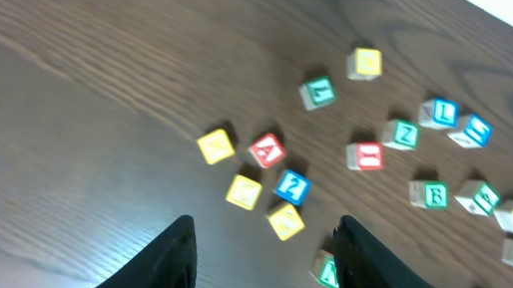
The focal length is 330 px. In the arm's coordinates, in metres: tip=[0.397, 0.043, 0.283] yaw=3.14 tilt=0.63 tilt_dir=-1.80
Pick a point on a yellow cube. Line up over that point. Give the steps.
Yellow cube: at (246, 188)
Going straight down, the gripper lands at: (220, 186)
Gap right in the image ≈ 0.027 m
Gap up in the image ≈ -0.001 m
Image right, in the arm's axes = (cos(yaw), sin(yaw)) = (cos(3.14), sin(3.14)) = (-1.000, 0.002)
Image up, in the arm's axes = (-sin(yaw), cos(yaw)) = (-0.002, -1.000)
Move = gap right × image right + gap up × image up = 0.027 × (-1.000, 0.002) + (-0.001) × (-0.002, -1.000) = (-0.027, 0.001) m
New position = tip + move = (0.397, 0.043) + (-0.027, 0.001) = (0.370, 0.044) m
Distance to move = √((-0.027)² + 0.001²) = 0.027 m
Lined up already (within 0.02 m)? 0.027 ≥ 0.02, so no
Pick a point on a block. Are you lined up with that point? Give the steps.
Block: at (283, 217)
Going straight down, the gripper lands at: (220, 186)
Gap right in the image ≈ 0.069 m
Gap up in the image ≈ -0.032 m
Image right, in the arm's axes = (cos(yaw), sin(yaw)) = (cos(3.14), sin(3.14)) = (-1.000, 0.002)
Image up, in the arm's axes = (-sin(yaw), cos(yaw)) = (-0.002, -1.000)
Move = gap right × image right + gap up × image up = 0.069 × (-1.000, 0.002) + (-0.032) × (-0.002, -1.000) = (-0.069, 0.032) m
New position = tip + move = (0.397, 0.043) + (-0.069, 0.032) = (0.328, 0.075) m
Distance to move = √((-0.069)² + 0.032²) = 0.076 m
Lined up (within 0.02 m)? 0.076 ≥ 0.02, so no
